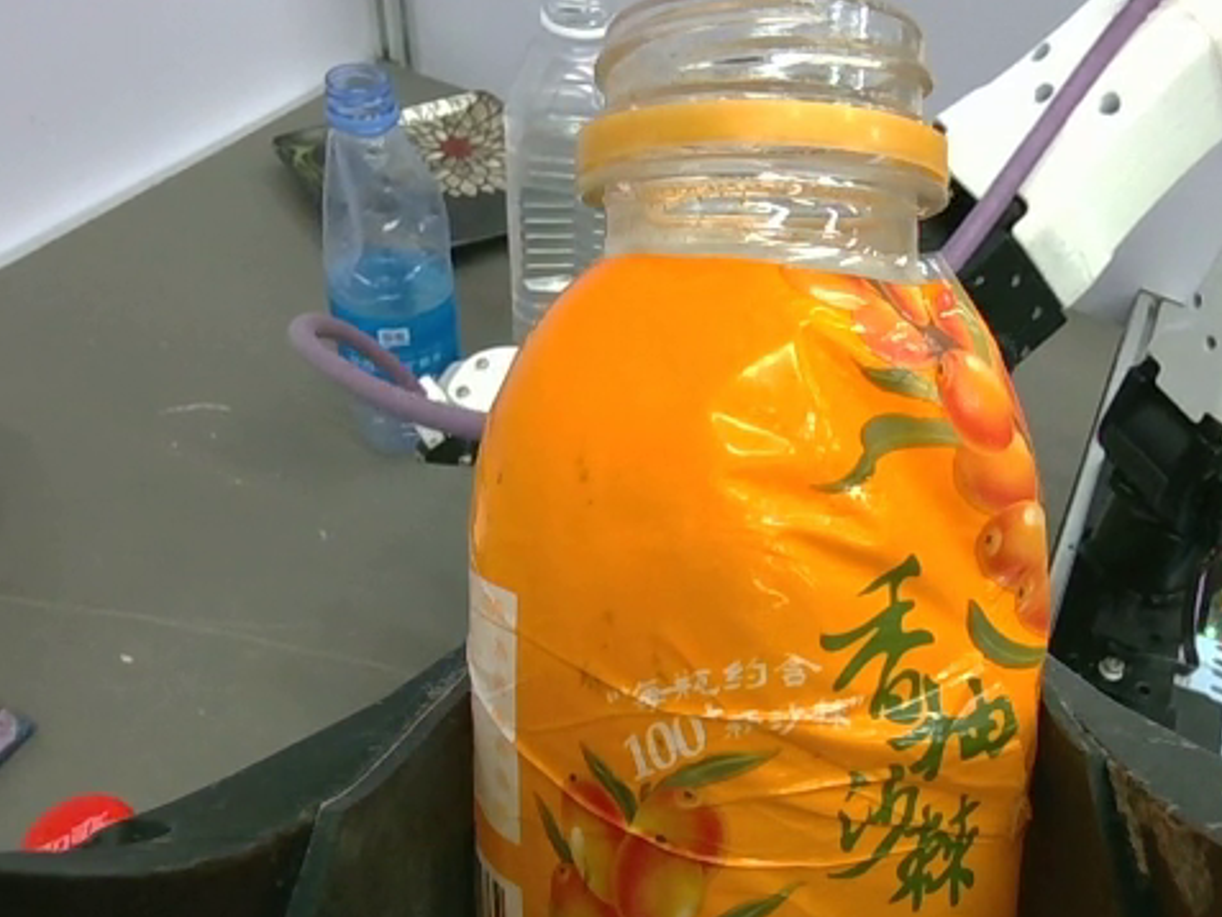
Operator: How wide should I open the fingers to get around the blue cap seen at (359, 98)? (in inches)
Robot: 1.2 inches
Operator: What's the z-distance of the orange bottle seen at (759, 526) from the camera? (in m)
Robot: 0.087 meters
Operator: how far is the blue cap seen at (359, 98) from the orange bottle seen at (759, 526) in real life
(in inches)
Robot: 17.7 inches
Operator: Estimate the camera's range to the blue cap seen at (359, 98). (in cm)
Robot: 45.4 centimeters
